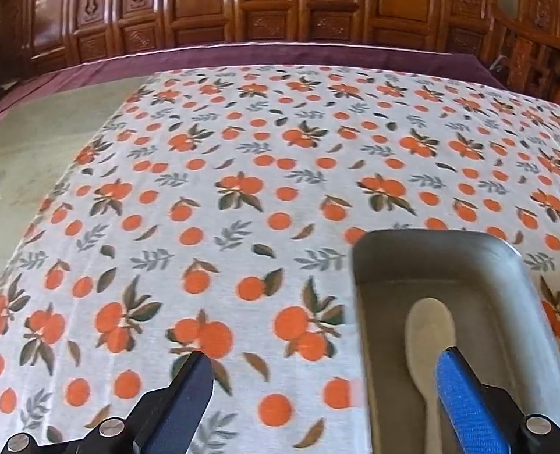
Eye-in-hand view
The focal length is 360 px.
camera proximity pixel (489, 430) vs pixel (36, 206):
pixel (489, 430)
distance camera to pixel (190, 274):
0.272 m
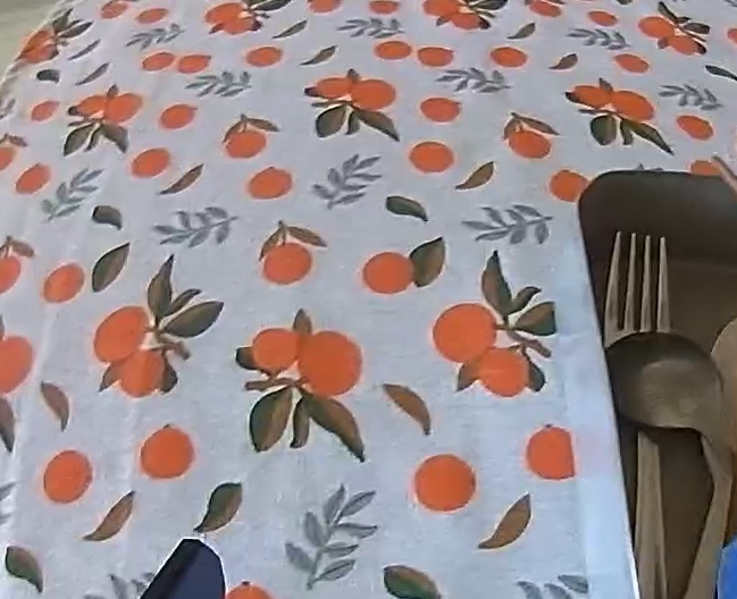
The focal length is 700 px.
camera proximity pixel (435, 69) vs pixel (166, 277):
pixel (166, 277)
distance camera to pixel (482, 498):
0.227 m
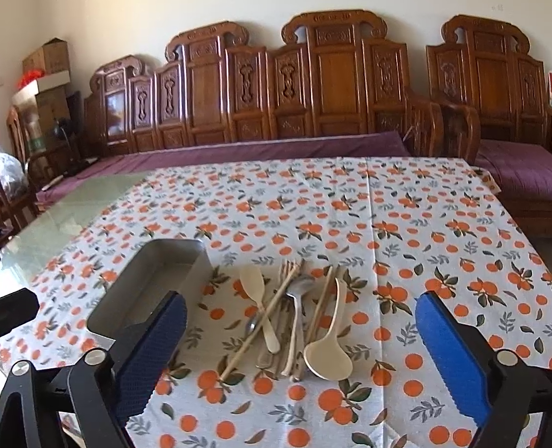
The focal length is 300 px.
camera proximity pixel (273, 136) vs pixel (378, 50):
pixel (378, 50)
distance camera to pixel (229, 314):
0.390 m
